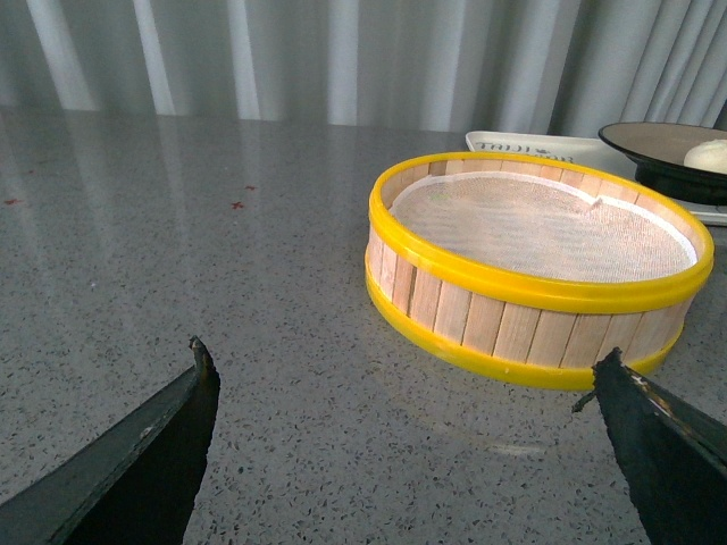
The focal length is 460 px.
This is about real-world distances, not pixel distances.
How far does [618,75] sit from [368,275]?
59.1cm

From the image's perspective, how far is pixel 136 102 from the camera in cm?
75.1

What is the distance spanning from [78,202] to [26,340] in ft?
0.711

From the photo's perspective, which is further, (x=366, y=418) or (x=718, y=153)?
(x=718, y=153)

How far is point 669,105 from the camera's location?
0.685m

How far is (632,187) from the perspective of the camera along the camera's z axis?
35.0 cm

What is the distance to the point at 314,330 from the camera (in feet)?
0.927

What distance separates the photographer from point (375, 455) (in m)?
0.206

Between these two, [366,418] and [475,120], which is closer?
[366,418]

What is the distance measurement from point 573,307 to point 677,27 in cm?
63.7

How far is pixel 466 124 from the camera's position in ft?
2.387

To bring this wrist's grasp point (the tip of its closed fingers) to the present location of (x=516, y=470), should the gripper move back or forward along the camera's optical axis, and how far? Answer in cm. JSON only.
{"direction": "forward", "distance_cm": 10.1}

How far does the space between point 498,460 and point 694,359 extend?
0.163 metres

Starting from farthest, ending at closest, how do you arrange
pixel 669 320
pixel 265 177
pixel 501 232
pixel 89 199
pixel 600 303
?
pixel 265 177 > pixel 89 199 > pixel 501 232 > pixel 669 320 > pixel 600 303

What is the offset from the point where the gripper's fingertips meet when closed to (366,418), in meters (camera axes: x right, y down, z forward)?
(-0.007, 0.047, 0.123)

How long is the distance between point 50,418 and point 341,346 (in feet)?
0.493

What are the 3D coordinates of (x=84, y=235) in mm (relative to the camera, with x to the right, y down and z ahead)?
(-233, -37, 377)

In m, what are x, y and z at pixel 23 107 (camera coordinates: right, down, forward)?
(-0.575, -0.292, 0.760)

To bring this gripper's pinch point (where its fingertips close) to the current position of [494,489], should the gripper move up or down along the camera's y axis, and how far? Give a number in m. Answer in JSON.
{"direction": "down", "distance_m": 0.069}

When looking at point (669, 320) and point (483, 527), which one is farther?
point (669, 320)

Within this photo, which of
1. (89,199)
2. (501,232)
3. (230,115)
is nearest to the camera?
(501,232)

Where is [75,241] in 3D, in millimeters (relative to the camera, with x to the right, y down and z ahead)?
(-236, -31, 369)

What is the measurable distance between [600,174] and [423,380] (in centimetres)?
24.8

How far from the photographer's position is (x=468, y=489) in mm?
193

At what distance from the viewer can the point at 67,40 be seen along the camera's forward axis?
0.681m

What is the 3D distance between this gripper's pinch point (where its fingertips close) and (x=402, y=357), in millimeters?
166

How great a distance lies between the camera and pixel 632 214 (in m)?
0.349
